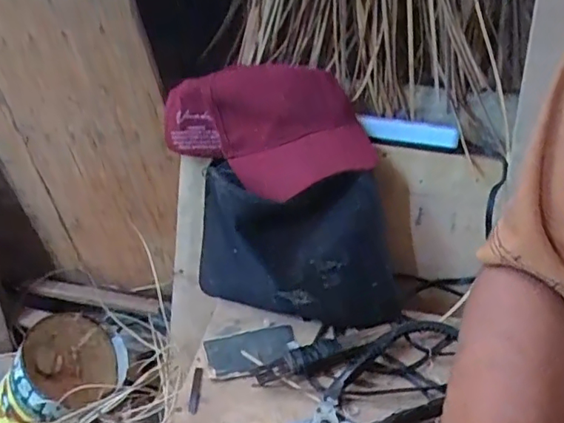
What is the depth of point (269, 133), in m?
0.628
